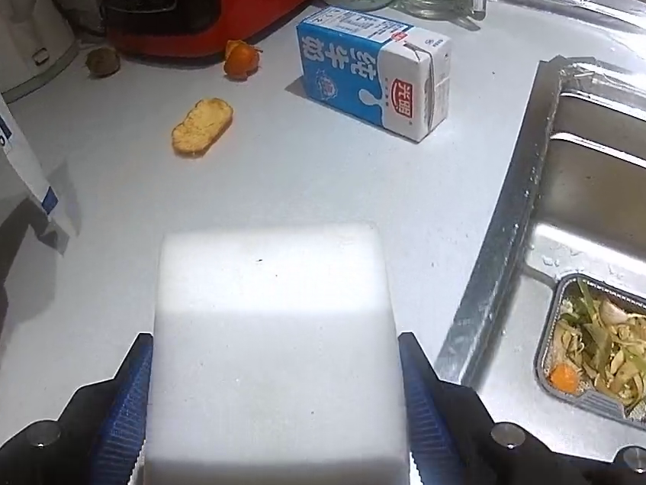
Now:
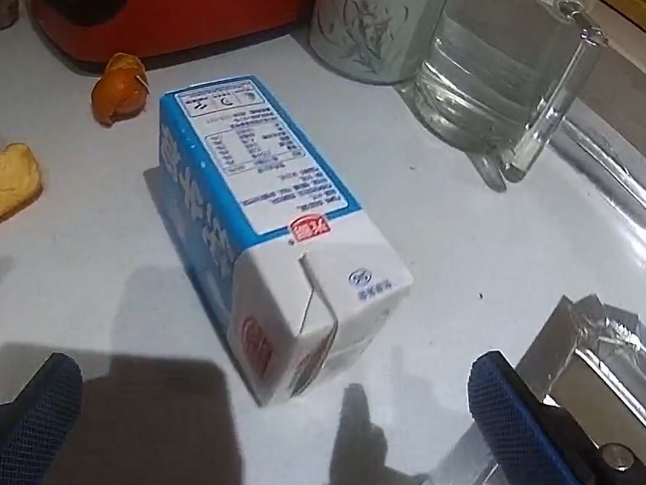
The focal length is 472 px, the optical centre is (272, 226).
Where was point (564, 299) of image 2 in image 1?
[541, 62]
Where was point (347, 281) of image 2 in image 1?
[425, 43]
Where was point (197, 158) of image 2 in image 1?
[335, 35]
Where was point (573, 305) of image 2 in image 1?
[548, 63]
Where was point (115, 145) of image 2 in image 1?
[256, 87]
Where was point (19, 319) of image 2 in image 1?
[266, 167]
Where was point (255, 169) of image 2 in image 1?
[363, 28]
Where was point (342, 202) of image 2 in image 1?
[405, 26]
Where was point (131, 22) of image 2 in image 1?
[228, 21]
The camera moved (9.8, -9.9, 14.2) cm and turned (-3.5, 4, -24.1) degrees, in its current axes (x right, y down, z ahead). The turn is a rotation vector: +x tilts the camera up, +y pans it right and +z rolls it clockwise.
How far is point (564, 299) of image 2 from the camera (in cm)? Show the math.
Same point in image 1: (541, 62)
Lens distortion: too large to triangulate
Estimated depth ≈ 21.3 cm
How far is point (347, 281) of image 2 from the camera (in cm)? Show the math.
Same point in image 1: (425, 43)
Lens distortion: too large to triangulate
Estimated depth ≈ 12.6 cm
